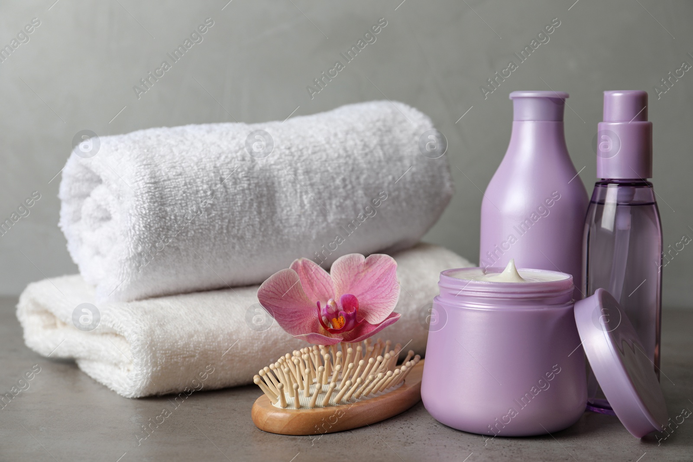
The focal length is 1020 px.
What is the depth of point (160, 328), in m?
0.62
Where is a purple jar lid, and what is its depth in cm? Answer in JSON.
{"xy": [621, 363], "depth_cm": 54.1}
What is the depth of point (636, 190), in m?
0.60
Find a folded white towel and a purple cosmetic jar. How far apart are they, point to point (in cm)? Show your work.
Folded white towel: at (197, 330), depth ~ 62.8 cm
Purple cosmetic jar: at (504, 355), depth ~ 55.4 cm
Gap across the image ~ 17.8 cm
Depth gap = 62.8 - 55.4 = 7.4 cm
Distance = sqrt(gap across the image**2 + depth gap**2) = sqrt(17.8**2 + 7.4**2) = 19.3 cm
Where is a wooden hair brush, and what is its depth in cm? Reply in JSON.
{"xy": [336, 387], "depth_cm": 59.0}
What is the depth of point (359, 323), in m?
0.61
